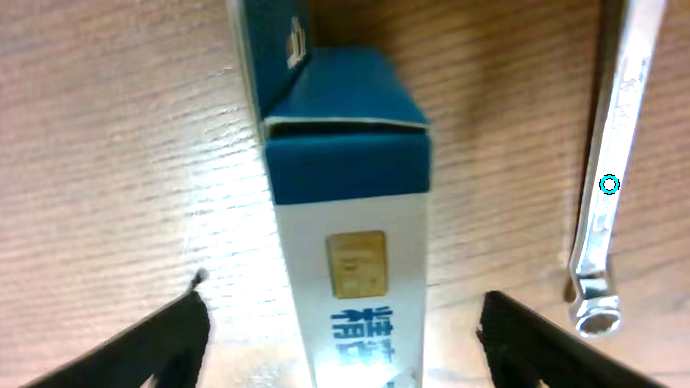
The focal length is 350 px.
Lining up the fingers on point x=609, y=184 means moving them 93 mm to the right and 24 mm up.
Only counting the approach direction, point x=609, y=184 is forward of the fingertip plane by 39 mm.
